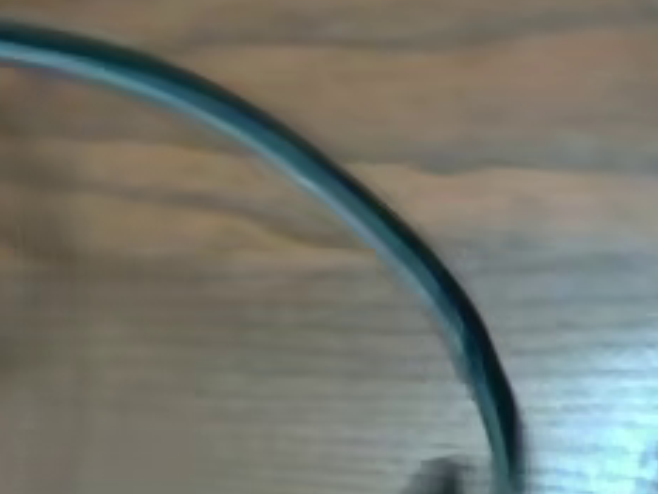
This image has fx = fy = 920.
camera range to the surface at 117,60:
0.241 m.
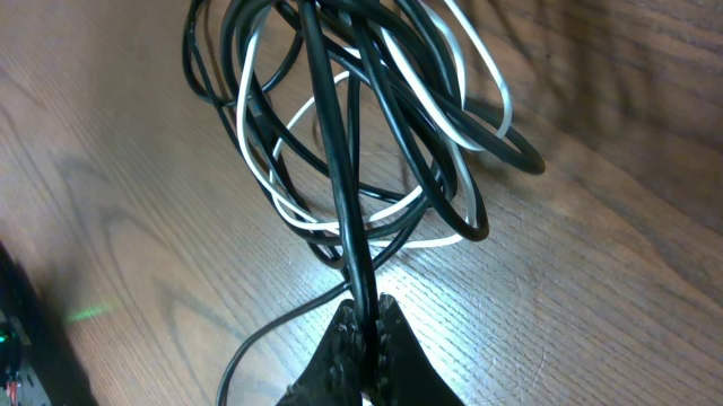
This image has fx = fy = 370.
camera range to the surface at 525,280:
0.173 m.
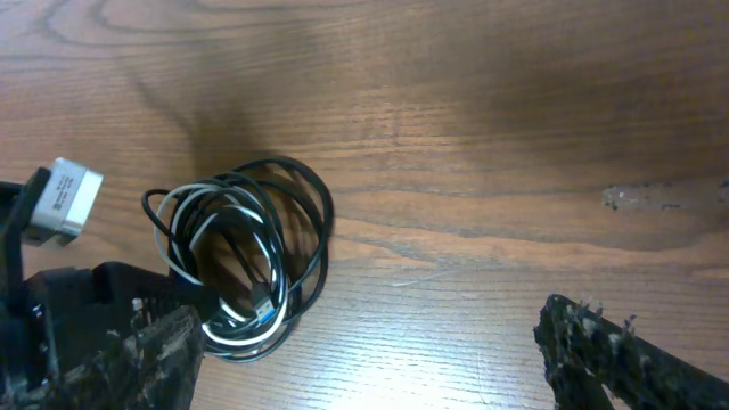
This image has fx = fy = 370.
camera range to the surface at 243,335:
0.261 m.
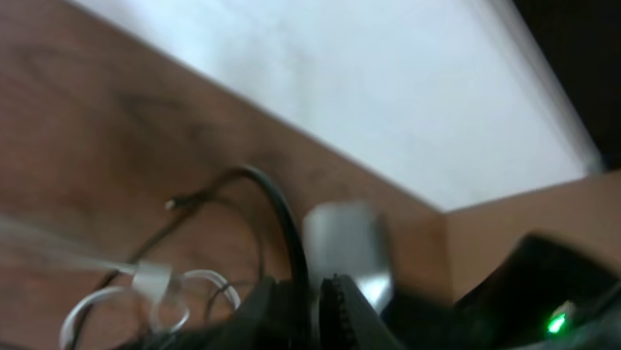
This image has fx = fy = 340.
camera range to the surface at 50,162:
0.357 m.
